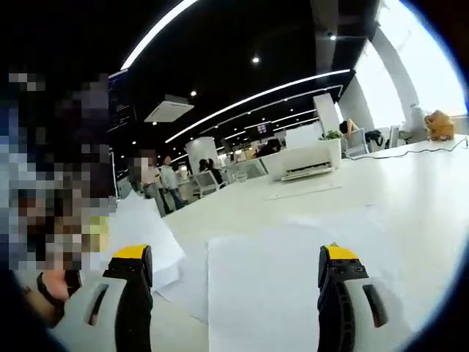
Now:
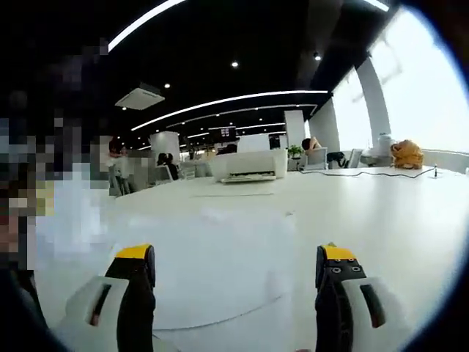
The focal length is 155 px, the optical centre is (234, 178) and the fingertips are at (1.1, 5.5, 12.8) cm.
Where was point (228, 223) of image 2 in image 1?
[313, 226]
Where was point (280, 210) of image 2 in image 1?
[356, 205]
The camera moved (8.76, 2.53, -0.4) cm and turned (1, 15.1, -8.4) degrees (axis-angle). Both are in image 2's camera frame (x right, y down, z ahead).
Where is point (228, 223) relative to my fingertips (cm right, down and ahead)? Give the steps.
Same point in image 1: (313, 226)
Lens distortion: too large to triangulate
Depth by eye ≈ 28.1 cm
Right of the camera ≈ -1.2 cm
Down from the camera ≈ 8.4 cm
Offset = (right, down, depth) - fingertips = (-1.2, 8.4, 28.1) - (1.1, 5.5, 12.8) = (-2.3, 2.9, 15.3) cm
Is that point where the fingertips would close? no
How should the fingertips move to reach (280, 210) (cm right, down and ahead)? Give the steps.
Same point in image 1: (356, 205)
Lens distortion: too large to triangulate
Depth by eye ≈ 31.7 cm
Right of the camera ≈ 9.7 cm
Down from the camera ≈ 6.9 cm
Offset = (right, down, depth) - fingertips = (9.7, 6.9, 31.7) - (1.1, 5.5, 12.8) = (8.6, 1.4, 18.9) cm
Is that point where the fingertips would close? no
